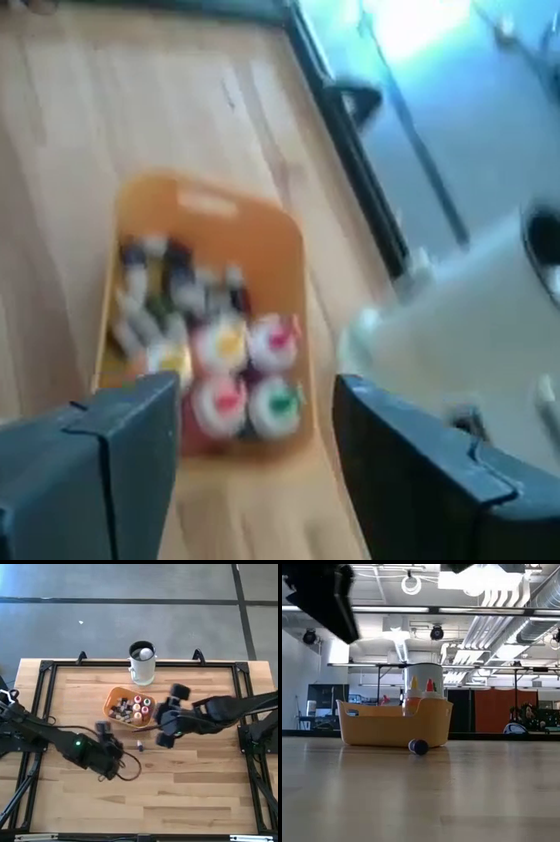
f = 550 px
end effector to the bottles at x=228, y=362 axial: 19.3 cm
